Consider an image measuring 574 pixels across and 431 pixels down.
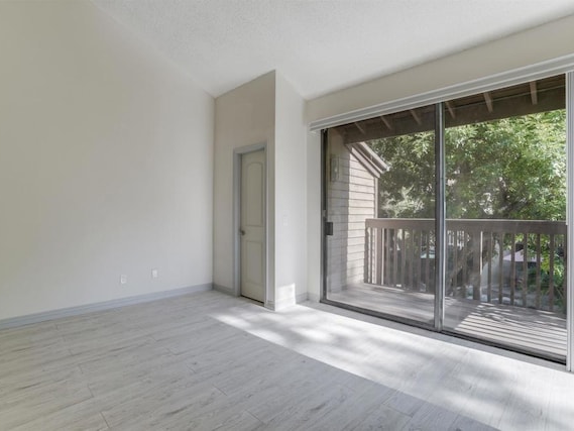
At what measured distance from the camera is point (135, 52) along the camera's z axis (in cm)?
416

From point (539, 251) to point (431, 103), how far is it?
65.6 inches

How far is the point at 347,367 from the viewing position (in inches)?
99.8

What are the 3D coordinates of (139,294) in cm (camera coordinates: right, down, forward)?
(-201, 107, 424)

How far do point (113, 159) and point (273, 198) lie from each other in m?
2.12

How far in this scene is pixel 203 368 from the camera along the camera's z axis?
250cm

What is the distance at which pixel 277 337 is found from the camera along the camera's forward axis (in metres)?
3.13

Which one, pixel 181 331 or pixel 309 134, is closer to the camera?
pixel 181 331

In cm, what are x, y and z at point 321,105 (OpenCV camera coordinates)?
(46, -148, 420)

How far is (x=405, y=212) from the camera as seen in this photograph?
351cm

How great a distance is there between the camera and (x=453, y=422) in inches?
74.6

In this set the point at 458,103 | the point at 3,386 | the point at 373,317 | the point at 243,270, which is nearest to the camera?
the point at 3,386

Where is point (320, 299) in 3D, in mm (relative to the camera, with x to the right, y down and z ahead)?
(457, 1154, 4322)

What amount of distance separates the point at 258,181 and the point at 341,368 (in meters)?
2.67

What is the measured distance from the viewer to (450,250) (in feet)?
10.5

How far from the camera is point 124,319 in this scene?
3.59 meters

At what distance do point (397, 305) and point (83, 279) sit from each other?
3.76m

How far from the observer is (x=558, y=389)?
7.35 feet

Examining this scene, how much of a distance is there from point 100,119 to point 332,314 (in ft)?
12.3

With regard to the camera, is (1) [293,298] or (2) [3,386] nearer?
(2) [3,386]

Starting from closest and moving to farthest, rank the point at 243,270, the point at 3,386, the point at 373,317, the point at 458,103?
the point at 3,386 → the point at 458,103 → the point at 373,317 → the point at 243,270

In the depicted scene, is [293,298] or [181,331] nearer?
[181,331]

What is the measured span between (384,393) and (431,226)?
178 centimetres
